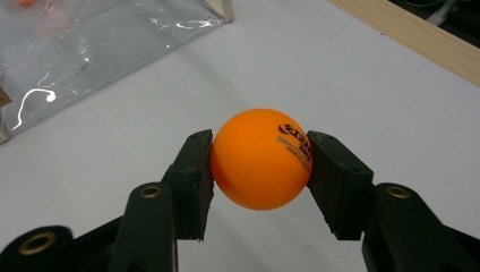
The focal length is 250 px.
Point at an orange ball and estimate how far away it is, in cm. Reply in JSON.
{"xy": [260, 153], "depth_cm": 7.6}
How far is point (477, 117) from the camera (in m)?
0.220
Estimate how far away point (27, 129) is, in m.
0.206
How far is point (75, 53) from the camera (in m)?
0.249
